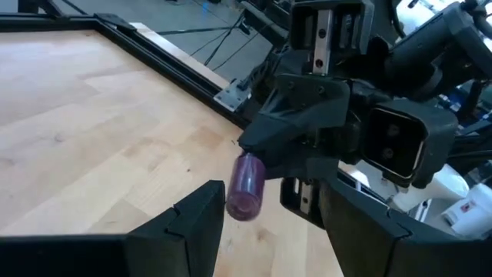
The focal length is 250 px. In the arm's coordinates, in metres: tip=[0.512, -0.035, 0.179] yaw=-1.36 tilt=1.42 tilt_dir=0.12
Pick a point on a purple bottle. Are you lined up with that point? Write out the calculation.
Purple bottle: pixel (244, 195)
Going straight down, the gripper lands at: (261, 196)
Offset right in the image ~ -0.009 m
Offset up in the image ~ -0.002 m
Image right, in the arm's axes = (cos(yaw), sin(yaw)) = (cos(-1.36), sin(-1.36)) = (0.209, -0.978)
Image up, in the arm's axes = (-sin(yaw), cos(yaw)) = (0.978, 0.209)
Move = offset right * image right + offset up * image up = -0.009 * (0.209, -0.978) + (-0.002) * (0.978, 0.209) = (-0.004, 0.008) m
Goal = tip + move = (0.512, -0.035) + (-0.004, 0.008) = (0.508, -0.027) m
Length of the move = sqrt((-0.004)**2 + 0.008**2) = 0.009 m
Lined up (within 0.02 m)? 0.009 < 0.02, so yes
